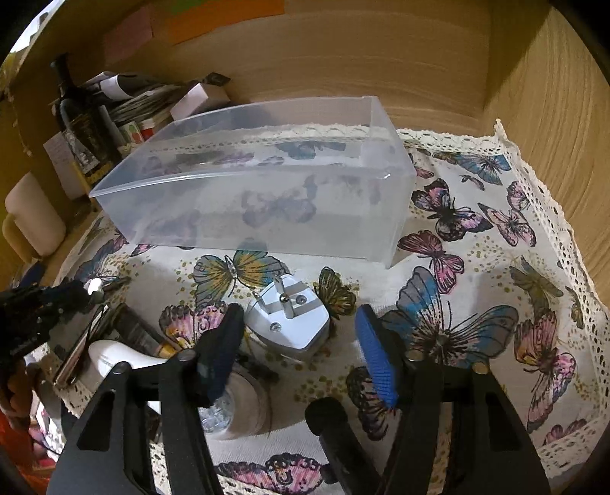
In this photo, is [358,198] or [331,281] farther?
[331,281]

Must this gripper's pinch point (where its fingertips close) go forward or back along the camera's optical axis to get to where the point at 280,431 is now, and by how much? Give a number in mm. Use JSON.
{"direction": "back", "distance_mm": 34}

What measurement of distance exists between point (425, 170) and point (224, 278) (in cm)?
23.1

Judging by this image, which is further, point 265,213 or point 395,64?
point 395,64

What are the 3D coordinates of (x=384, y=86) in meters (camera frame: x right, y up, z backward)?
(0.130, 0.254, -0.277)

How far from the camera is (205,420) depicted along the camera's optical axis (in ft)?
0.252

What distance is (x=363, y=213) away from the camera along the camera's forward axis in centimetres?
12.5

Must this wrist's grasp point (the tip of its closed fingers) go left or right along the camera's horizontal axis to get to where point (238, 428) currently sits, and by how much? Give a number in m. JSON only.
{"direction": "left", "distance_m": 0.027}

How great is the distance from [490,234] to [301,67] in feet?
1.100

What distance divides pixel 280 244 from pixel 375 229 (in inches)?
2.57

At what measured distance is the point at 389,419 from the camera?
92 millimetres

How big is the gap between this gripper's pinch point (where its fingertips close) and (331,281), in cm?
3.5

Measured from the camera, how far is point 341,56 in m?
0.252

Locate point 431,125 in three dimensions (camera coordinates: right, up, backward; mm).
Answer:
(218, 210, -303)

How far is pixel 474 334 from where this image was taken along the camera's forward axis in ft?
0.336

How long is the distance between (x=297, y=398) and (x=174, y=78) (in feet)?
1.606

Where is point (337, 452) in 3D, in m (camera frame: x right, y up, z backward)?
(0.017, -0.086, -0.073)

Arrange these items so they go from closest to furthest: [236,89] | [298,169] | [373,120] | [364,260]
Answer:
1. [298,169]
2. [364,260]
3. [373,120]
4. [236,89]

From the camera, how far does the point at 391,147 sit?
0.127 meters

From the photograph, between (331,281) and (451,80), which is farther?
(451,80)

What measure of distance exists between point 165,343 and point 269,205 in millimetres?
113

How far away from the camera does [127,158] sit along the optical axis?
18.5cm

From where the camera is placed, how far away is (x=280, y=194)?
12.6cm

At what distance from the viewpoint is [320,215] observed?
133 millimetres

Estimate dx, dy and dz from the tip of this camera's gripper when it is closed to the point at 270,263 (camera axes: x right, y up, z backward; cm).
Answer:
(-2.2, 2.9, -3.7)

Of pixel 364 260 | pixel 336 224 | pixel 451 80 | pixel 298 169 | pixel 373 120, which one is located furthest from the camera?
pixel 451 80

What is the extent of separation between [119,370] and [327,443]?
89 millimetres
